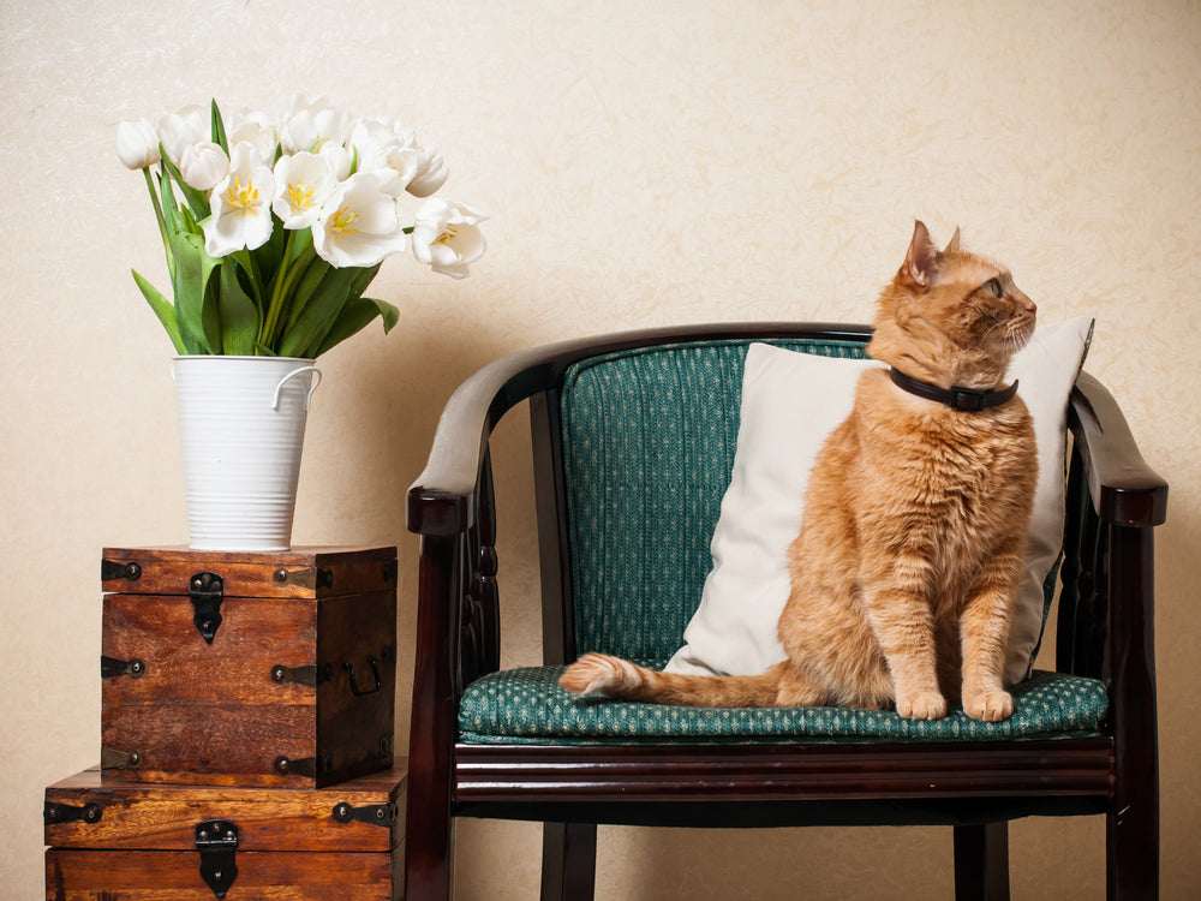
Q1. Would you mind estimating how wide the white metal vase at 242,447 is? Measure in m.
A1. 0.10

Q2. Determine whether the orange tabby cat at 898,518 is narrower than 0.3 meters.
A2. yes

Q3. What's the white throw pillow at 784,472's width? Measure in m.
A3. 0.45

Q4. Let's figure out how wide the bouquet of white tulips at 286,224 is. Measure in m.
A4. 0.28

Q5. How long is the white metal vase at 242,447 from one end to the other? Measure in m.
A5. 0.17

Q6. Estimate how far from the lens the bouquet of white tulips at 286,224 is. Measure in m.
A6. 1.31

